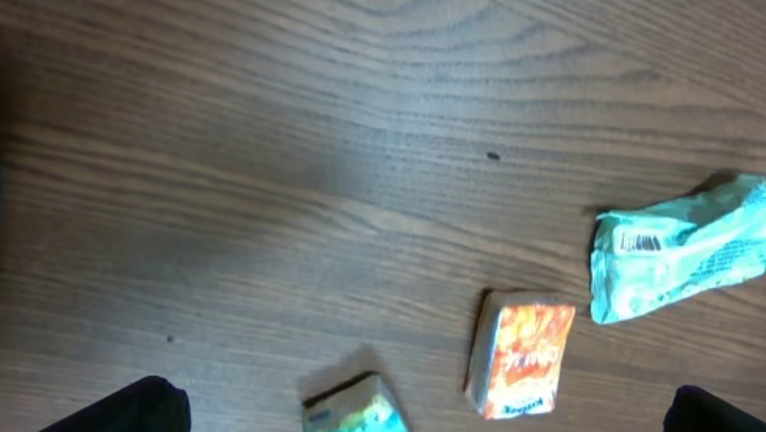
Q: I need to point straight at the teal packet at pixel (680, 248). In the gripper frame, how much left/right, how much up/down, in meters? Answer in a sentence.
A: In the tool frame, pointing the fingers straight at the teal packet at pixel (680, 248) calls for a shift of 0.159 meters right and 0.074 meters down.
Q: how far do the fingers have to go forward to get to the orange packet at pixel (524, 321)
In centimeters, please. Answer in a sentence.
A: The axial distance from the jaws to the orange packet at pixel (524, 321) is 17.3 centimeters.
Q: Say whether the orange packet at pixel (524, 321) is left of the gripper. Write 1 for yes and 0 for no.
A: 0
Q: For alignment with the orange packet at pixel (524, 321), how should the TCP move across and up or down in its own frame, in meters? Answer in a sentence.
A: The alignment correction needed for the orange packet at pixel (524, 321) in gripper coordinates is 0.061 meters right and 0.107 meters down.
